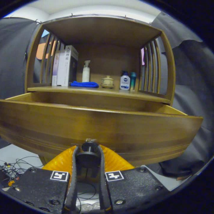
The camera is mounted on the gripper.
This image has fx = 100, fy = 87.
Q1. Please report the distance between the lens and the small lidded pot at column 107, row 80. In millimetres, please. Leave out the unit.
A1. 529

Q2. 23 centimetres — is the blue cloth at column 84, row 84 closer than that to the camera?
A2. No.

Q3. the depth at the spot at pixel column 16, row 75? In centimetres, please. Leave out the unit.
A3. 67.2

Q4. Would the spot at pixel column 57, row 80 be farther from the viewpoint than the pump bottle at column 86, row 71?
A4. No.

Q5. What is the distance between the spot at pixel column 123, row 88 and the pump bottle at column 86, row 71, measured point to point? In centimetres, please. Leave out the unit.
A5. 25.5

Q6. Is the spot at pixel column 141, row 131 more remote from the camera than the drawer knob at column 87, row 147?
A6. Yes.

